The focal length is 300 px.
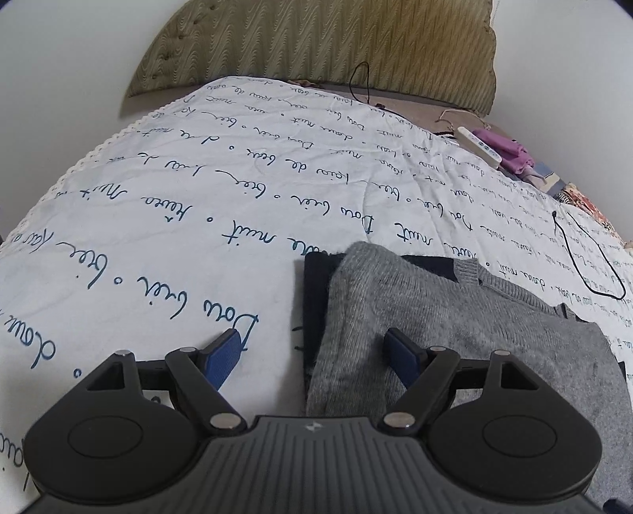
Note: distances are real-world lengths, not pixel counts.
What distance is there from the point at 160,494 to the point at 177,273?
149mm

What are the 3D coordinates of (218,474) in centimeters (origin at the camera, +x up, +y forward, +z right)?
(-4.0, 4.4, -1.8)

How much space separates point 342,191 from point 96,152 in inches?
10.70

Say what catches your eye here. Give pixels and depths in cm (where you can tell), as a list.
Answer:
- white script-printed quilt (158, 222): 18.8 cm
- black cable (575, 265)
- gray sweater (435, 316): 16.5 cm
- olive headboard (316, 44): 65.1 cm

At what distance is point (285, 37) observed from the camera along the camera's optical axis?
589mm

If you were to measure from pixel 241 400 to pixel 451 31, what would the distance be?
1409 millimetres

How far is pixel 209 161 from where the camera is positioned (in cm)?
25.8

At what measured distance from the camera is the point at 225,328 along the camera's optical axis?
0.516ft

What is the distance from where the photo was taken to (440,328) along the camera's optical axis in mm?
161

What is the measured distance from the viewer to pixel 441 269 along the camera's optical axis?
243mm

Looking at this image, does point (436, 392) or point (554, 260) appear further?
point (554, 260)

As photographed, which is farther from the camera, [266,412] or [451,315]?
[451,315]

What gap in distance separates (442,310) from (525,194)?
1.794ft

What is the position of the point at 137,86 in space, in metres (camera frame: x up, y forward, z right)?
(0.382, 0.474, -0.381)

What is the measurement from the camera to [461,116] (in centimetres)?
114.5

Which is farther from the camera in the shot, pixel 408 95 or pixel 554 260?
pixel 408 95

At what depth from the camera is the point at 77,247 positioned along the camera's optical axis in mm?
151

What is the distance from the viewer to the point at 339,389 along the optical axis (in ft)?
0.411
